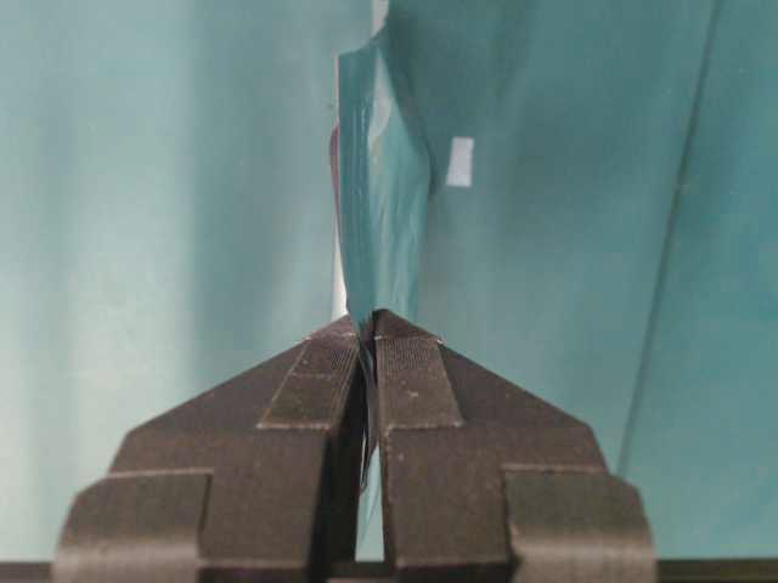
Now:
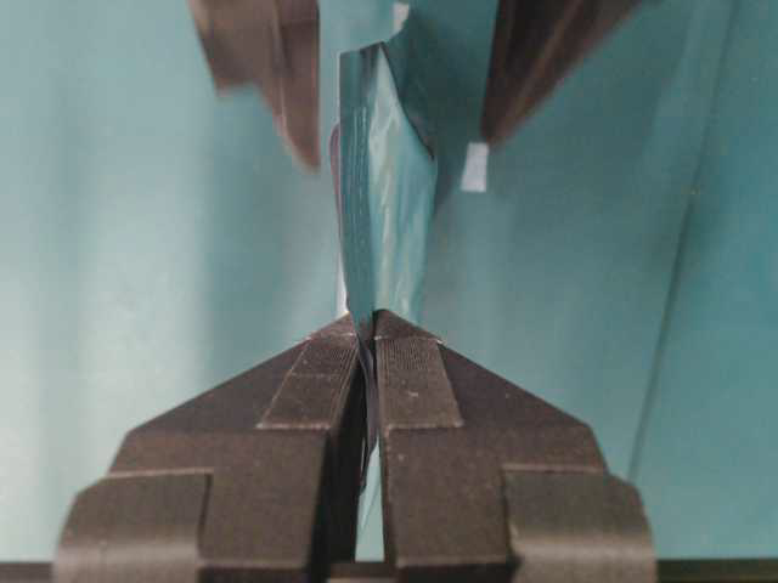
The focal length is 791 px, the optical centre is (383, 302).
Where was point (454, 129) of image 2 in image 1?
[438, 123]
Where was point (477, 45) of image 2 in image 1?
[459, 39]
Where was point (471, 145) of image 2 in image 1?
[455, 140]
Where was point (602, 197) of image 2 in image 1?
[588, 190]
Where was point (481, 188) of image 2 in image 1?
[468, 183]
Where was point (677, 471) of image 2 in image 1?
[669, 464]
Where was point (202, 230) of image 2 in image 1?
[187, 228]
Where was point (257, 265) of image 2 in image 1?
[243, 262]
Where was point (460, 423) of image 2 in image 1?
on the gripper
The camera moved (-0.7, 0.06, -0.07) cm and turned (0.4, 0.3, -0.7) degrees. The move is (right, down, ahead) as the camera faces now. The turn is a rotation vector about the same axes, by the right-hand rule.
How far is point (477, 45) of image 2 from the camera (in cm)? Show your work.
Match in image 1: (459, 39)
Lens distortion: small
Corrected for the turn = (459, 39) rotated by (-0.4, -0.3, 0.7) degrees = (458, 46)
Shift in x = 458 - 477 = -19 px
Pixels from centre = 458 - 383 = 75 px
Depth = (focal length * move right - pixels from centre * move ahead) / shift = (791 * (-0.7) - 75 * (-0.07)) / (-19) = (-553.7 - (-5.25)) / (-19) = -548.45 / (-19) = 28.9 cm
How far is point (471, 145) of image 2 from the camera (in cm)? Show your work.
Match in image 1: (455, 140)
Lens distortion: small
Corrected for the turn = (455, 140) rotated by (-0.4, -0.3, 0.7) degrees = (453, 147)
Shift in x = 453 - 471 = -18 px
Pixels from centre = 453 - 383 = 70 px
Depth = (focal length * move right - pixels from centre * move ahead) / shift = (791 * (-0.7) - 70 * (-0.07)) / (-18) = (-553.7 - (-4.9)) / (-18) = -548.8 / (-18) = 30.5 cm
